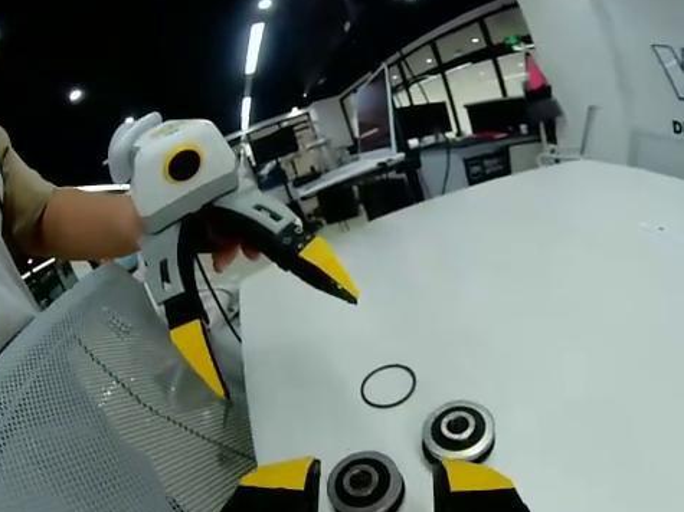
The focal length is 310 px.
Q1. Would the spot at (189, 148) be more than 30cm from the camera in this shot? Reply YES or NO.
A1. NO

Q2. Would the spot at (589, 232) be more than 20cm from the camera in this shot? Reply YES or NO.
A2. YES

Q3. Would the spot at (617, 289) be more than 40cm from the camera in this shot? Reply YES or NO.
A3. NO

Q4. Would the spot at (186, 180) be more than 40cm from the camera in this shot? Reply YES or NO.
A4. NO

Q5. Would the spot at (540, 299) be more than 42cm from the camera in this shot? Reply YES or NO.
A5. NO

Q6. Would the spot at (442, 242) be more than 70cm from the camera in this shot? Reply YES or NO.
A6. NO

